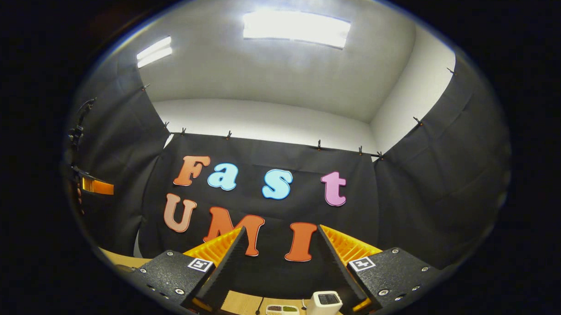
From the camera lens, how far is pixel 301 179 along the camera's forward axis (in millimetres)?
930

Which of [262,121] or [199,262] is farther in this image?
[262,121]

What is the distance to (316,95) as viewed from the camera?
7.191 ft

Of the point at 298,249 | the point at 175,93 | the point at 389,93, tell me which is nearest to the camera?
the point at 298,249

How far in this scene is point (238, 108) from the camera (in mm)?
2325

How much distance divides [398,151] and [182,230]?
5.305 feet

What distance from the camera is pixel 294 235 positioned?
706 millimetres

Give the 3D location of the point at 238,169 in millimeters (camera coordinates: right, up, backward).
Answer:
(-291, -91, -983)

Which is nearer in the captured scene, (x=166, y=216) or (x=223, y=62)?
(x=166, y=216)

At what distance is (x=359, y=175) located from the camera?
951mm

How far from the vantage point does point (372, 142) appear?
2.094 meters

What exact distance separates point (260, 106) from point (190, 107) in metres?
1.380

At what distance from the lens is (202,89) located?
227.2cm

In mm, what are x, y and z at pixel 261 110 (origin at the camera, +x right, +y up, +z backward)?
(-311, 887, -2347)

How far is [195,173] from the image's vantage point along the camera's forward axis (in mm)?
952

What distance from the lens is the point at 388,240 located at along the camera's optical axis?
1.831ft

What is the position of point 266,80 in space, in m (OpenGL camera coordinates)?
(-0.237, 1.407, -2.085)

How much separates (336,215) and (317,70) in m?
2.089

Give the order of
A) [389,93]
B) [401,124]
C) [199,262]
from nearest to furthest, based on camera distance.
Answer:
[199,262], [401,124], [389,93]

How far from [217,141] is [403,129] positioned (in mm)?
2155

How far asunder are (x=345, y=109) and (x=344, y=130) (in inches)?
19.44

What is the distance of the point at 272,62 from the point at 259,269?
101.14 inches

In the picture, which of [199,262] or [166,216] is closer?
[199,262]
